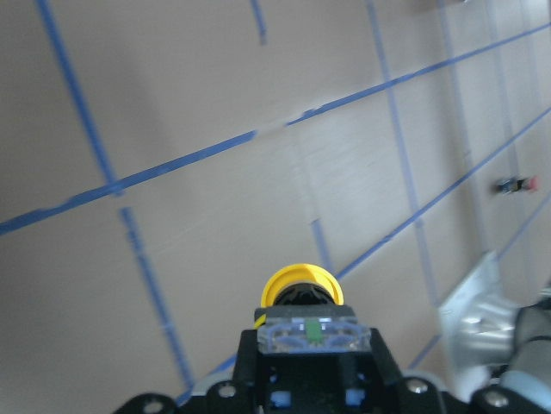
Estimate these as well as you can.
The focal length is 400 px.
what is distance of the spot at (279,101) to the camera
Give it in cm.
I'd estimate 53.4 cm.
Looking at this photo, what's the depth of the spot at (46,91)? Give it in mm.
Roughly 356 mm from the viewpoint.
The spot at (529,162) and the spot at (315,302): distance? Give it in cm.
About 119.2 cm, straight-line.
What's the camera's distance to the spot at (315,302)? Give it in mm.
Roughly 171 mm from the viewpoint.
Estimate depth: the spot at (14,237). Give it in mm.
339 mm.
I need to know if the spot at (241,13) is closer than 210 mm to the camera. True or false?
False.
